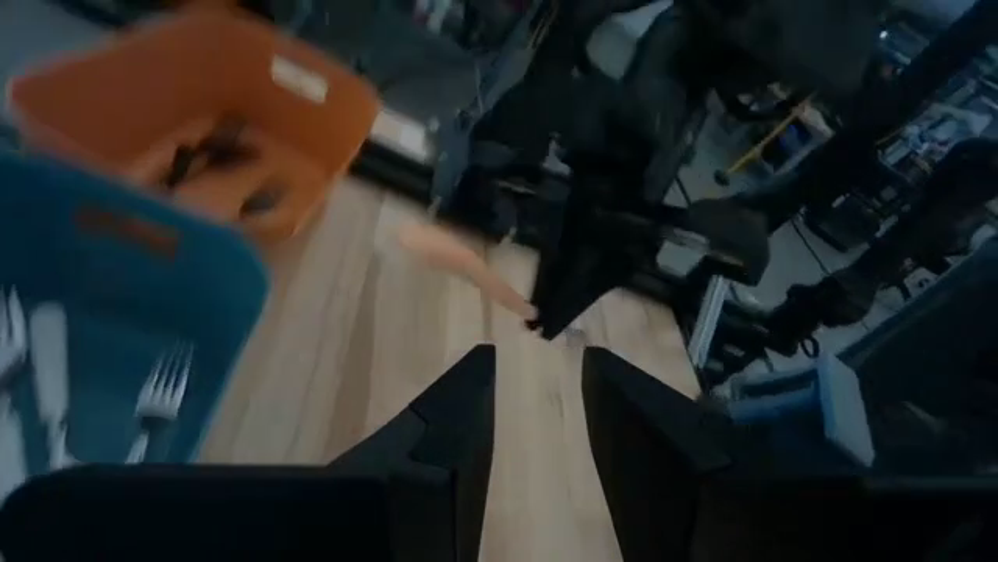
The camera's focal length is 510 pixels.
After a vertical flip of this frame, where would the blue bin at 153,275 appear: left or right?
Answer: left
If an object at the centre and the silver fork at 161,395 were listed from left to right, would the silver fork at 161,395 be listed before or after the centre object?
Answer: before
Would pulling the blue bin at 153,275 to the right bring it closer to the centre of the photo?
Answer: yes
